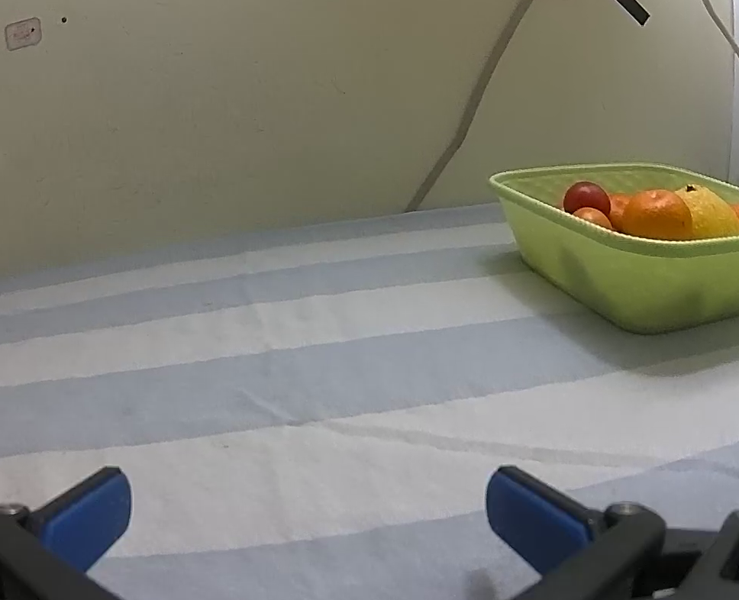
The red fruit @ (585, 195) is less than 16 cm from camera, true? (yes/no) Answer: no
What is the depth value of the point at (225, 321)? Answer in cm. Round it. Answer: ~30 cm
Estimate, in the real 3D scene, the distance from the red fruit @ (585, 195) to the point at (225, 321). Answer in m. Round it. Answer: ~0.23 m
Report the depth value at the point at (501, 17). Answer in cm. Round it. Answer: ~47 cm
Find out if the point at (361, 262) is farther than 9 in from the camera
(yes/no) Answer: yes
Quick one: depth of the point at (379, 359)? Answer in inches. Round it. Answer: ~10 in
